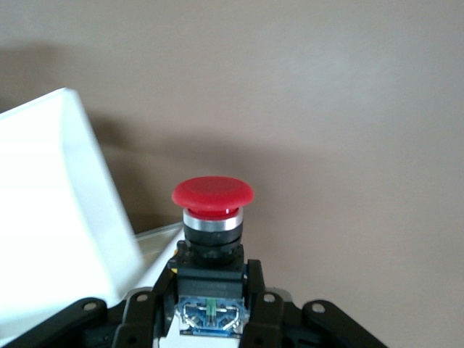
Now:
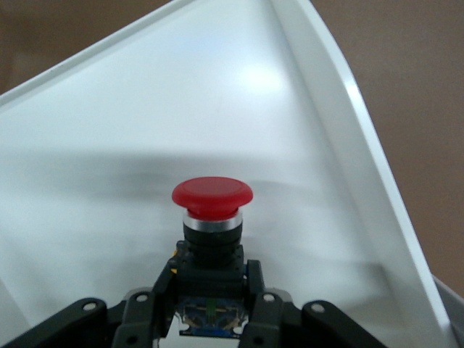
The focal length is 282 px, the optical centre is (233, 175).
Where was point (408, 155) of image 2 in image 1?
hidden
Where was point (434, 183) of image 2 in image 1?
[262, 220]
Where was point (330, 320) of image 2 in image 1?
on the gripper
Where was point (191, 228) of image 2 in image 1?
moved
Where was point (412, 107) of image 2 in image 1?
[246, 162]
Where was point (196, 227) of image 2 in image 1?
moved
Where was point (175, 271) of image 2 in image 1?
on the gripper
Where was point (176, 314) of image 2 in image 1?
on the gripper
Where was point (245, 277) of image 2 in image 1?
on the gripper
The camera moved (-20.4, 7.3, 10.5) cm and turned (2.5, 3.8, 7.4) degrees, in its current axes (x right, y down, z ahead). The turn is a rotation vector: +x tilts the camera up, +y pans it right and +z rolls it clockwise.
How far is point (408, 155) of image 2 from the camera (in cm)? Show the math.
Match in image 1: hidden, so can't triangulate
Estimated depth ~ 31.2 cm
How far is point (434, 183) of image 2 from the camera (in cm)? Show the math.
Match in image 1: (262, 220)
Lens distortion: small
With the camera's turn undone = (262, 220) rotated by (-2.5, -3.8, -7.4) degrees = (250, 229)
Shift in x = 250 - 434 = -184 px
Pixels from centre = 250 - 233 = 17 px
Depth = (focal length * move right - pixels from centre * move ahead) / shift = (282 * (-20.4) - 17 * 10.5) / (-184) = (-5752.8 - 178.5) / (-184) = -5931.3 / (-184) = 32.2 cm
